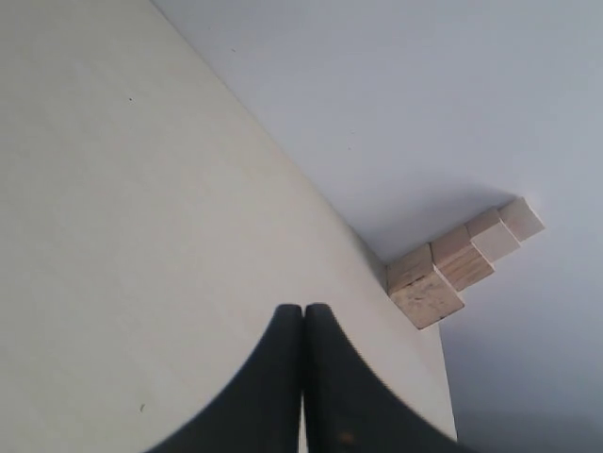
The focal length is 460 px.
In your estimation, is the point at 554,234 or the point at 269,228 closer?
the point at 269,228

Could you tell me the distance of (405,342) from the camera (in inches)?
24.49

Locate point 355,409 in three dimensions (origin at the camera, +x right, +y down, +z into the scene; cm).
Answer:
(0.8, 3.1, 7.1)

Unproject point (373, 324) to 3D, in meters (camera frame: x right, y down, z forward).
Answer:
(0.091, 0.144, 0.577)

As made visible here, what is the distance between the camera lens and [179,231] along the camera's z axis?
396 mm

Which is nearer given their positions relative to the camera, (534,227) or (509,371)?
(534,227)

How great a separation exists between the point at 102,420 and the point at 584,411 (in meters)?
0.85

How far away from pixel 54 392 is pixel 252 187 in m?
0.33

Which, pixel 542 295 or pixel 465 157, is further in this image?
pixel 542 295

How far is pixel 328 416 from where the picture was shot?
69mm

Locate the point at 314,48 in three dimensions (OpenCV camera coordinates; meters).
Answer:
(0.018, -0.204, 0.598)

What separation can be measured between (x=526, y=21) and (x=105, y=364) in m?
0.55

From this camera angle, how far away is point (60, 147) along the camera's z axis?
0.35 metres

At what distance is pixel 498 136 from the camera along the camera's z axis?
60.5 cm

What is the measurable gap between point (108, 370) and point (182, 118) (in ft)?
0.99

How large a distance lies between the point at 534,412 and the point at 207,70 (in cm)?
79.6

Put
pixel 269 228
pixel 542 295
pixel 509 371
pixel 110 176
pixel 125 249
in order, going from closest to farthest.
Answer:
pixel 125 249, pixel 110 176, pixel 269 228, pixel 542 295, pixel 509 371

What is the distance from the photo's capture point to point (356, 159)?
0.65 metres

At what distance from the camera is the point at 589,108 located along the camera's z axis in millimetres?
571

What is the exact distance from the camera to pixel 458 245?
25.07 inches

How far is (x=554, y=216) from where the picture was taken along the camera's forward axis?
25.34 inches

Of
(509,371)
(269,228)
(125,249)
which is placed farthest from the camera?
(509,371)

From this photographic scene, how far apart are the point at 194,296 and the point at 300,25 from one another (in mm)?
384
